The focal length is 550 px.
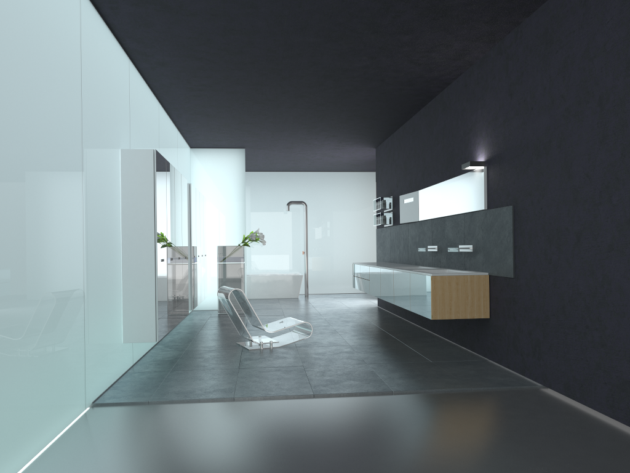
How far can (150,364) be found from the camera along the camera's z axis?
6773 mm

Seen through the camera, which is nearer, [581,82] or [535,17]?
[581,82]

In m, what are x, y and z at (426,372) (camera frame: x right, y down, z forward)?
(1.26, 1.40, 6.15)

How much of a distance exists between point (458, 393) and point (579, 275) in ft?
5.21

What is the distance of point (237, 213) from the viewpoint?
1278 cm

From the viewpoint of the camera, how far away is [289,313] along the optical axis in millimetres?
11965

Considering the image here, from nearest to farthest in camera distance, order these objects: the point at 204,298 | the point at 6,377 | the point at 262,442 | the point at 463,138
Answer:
the point at 6,377
the point at 262,442
the point at 463,138
the point at 204,298

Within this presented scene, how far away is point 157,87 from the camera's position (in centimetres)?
798

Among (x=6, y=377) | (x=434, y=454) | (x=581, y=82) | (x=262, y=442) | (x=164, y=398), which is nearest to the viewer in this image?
(x=6, y=377)

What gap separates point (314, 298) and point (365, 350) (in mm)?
7949

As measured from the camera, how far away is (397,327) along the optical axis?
9636 mm

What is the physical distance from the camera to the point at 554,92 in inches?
204

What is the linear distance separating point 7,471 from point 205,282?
8556 mm

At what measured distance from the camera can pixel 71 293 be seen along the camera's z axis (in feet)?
14.9

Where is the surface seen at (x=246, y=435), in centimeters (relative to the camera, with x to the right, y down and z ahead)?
(-53, 144, 419)

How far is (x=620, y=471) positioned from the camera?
344cm

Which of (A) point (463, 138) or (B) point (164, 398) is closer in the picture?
(B) point (164, 398)

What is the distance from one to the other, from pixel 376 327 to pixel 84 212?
19.3ft

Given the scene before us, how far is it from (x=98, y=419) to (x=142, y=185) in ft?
8.88

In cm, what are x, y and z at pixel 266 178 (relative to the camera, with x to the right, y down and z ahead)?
(-149, -212, 1666)

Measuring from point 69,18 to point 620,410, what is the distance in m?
5.52

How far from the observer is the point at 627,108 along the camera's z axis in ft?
13.7

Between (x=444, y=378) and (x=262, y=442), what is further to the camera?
(x=444, y=378)
